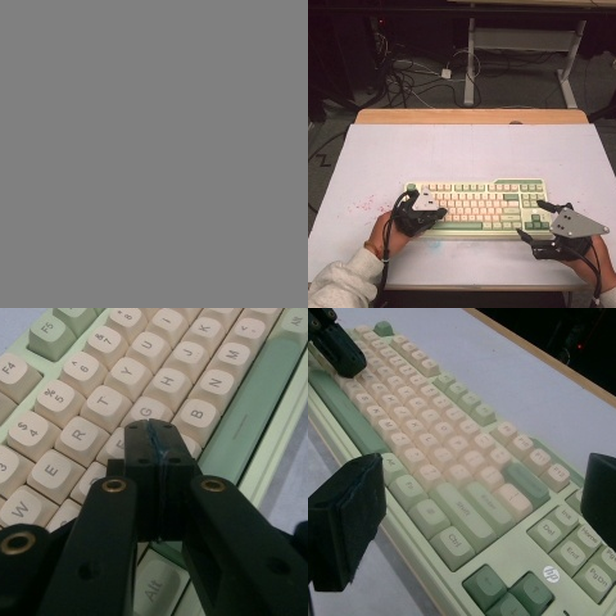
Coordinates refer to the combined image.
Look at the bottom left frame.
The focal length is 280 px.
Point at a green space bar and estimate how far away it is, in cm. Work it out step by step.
Pixel: (246, 404)
Opposite edges: (234, 399), (268, 417)
Size in pixels = sqrt((268 - 234)^2 + (417 - 399)^2) = 38 px
Physical size ≈ 1.6 cm
Distance = focal length * physical size / size in pixels = 280 * 1.6 / 38 = 11.8 cm
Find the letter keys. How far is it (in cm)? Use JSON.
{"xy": [102, 403], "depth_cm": 12.2}
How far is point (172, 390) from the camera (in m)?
0.123
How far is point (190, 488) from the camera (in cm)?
7.1
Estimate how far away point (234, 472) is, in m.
0.108
